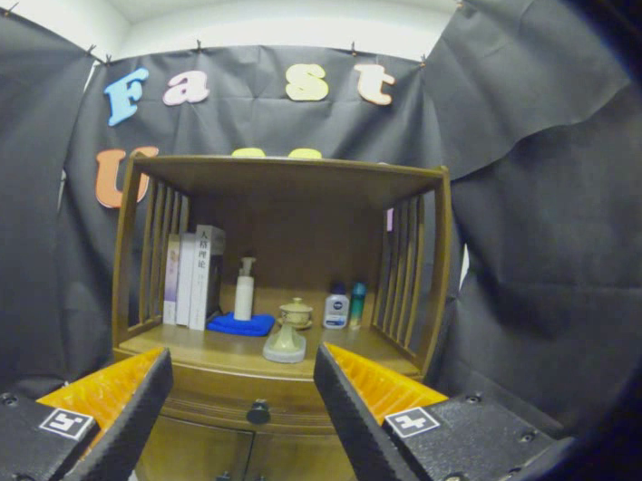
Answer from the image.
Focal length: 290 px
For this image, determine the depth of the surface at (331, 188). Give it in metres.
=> 0.613 metres.
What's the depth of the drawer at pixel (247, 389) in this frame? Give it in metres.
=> 0.393 metres.
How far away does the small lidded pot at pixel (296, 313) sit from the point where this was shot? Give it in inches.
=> 26.8 inches.
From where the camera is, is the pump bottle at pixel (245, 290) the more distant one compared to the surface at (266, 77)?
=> No.
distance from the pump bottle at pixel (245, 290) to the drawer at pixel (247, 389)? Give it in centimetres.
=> 34.6 centimetres.
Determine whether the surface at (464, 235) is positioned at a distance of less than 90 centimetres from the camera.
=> No.
